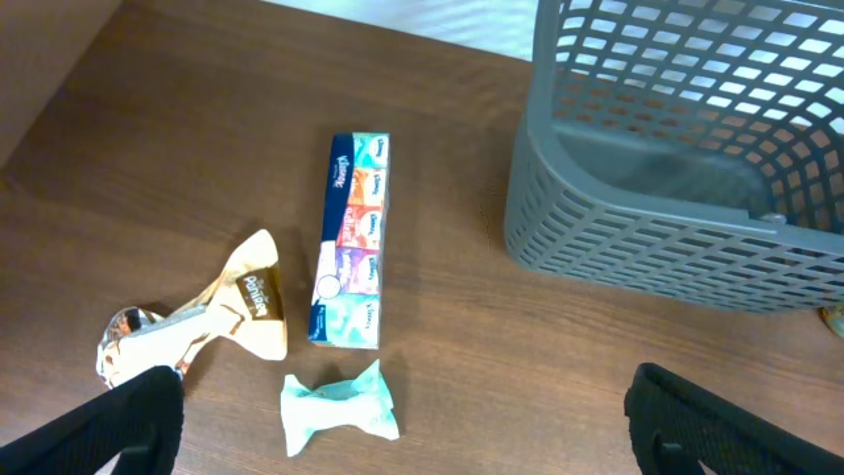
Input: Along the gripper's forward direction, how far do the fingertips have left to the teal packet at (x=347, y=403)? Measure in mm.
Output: Roughly 244 millimetres.
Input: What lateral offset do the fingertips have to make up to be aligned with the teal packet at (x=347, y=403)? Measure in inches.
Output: That's 3.0 inches to the left.
